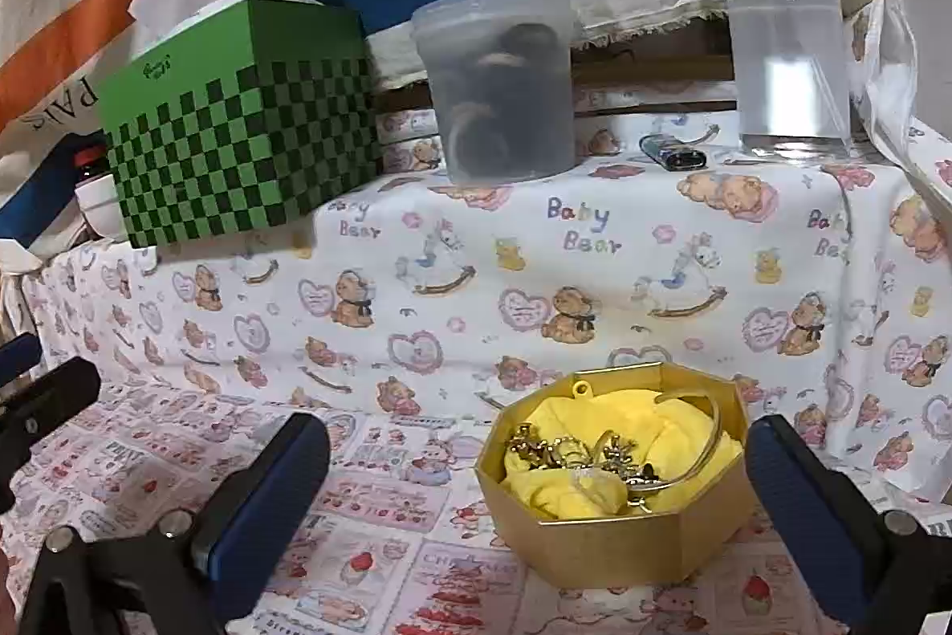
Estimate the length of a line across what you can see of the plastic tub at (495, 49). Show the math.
Real size ~ 7.7 cm
Opposite edges: (431, 96), (570, 75)
Size in pixels = sqrt((570 - 431)**2 + (96 - 75)**2) = 141 px
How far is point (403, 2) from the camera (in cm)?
29.7
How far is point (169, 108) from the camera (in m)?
0.23
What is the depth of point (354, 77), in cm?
31.6
